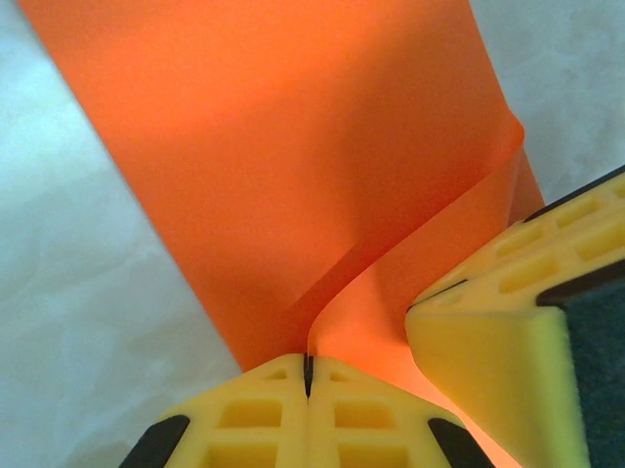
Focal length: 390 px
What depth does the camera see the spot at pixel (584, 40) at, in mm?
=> About 114 mm.
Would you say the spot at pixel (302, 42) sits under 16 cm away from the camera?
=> Yes
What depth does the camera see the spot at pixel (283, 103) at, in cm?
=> Its depth is about 9.0 cm.
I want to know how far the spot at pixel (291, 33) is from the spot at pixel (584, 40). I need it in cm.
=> About 9.2 cm.
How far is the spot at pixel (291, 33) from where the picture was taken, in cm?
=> Somewhere near 8.9 cm.
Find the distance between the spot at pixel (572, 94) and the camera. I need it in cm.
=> 11.5 cm.
